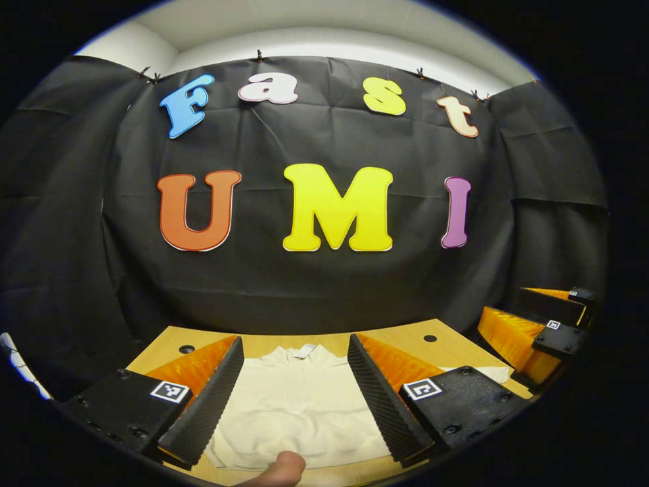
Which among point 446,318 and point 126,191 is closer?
point 126,191

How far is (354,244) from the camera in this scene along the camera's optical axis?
2.059ft

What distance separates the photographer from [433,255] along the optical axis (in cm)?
68.2

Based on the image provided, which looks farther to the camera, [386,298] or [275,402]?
[386,298]

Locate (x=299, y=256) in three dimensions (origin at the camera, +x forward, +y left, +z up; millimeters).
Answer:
(616, 70, -41)

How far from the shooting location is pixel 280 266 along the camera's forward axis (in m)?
0.616

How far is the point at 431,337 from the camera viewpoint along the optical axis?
0.624m

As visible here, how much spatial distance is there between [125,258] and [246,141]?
0.630 metres

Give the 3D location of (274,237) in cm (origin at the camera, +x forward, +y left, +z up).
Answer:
(60.5, 14.1, 1.9)

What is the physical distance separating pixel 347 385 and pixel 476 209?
80.5cm

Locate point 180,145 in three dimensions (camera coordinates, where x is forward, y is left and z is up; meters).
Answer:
(0.549, 0.476, 0.390)

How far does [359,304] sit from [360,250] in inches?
7.97

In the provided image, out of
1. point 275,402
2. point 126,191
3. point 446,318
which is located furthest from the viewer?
point 446,318

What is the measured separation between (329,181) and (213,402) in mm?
618

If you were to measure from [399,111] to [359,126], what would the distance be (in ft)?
0.693

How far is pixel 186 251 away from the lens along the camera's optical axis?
0.573 meters

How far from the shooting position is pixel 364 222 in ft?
2.049

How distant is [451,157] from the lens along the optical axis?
0.672m

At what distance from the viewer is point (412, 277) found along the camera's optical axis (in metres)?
0.684

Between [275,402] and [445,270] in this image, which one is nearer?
[275,402]

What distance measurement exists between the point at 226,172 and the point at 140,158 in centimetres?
36.7

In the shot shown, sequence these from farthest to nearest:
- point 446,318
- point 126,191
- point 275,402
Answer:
point 446,318
point 126,191
point 275,402

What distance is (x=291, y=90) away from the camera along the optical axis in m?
0.585
